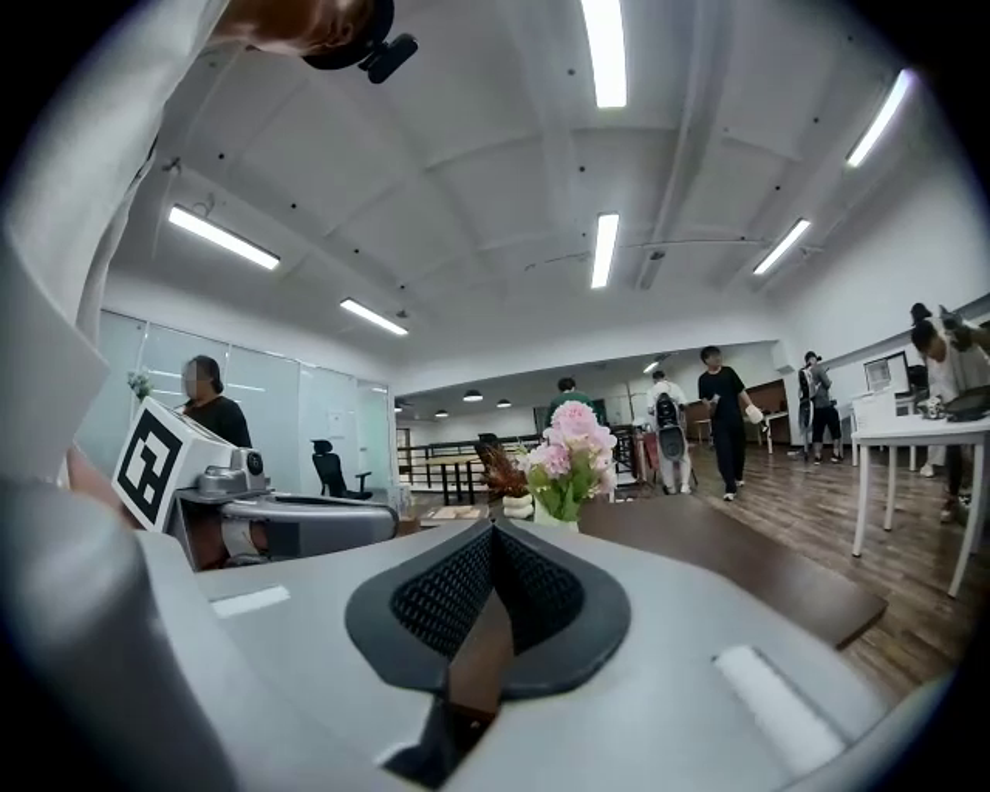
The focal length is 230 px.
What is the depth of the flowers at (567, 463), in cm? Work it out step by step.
Actual size: about 12.5 cm
Endpoints: (532, 491), (609, 430)
Size in the image = sqrt((609 - 532)^2 + (491 - 430)^2) = 98 px
Distance = focal length * actual size / size in the image = 230 * 12.5 / 98 = 29.3 cm
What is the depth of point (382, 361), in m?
4.64
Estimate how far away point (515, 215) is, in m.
2.49
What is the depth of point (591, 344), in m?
3.73
